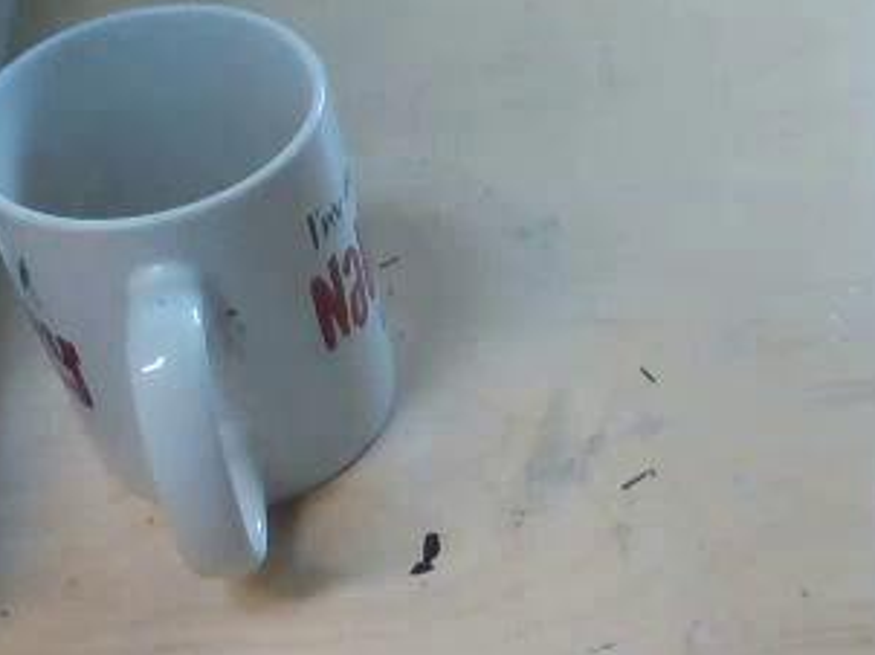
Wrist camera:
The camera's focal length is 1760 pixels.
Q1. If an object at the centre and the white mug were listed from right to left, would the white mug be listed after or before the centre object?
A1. after

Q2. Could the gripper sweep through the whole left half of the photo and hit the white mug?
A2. yes

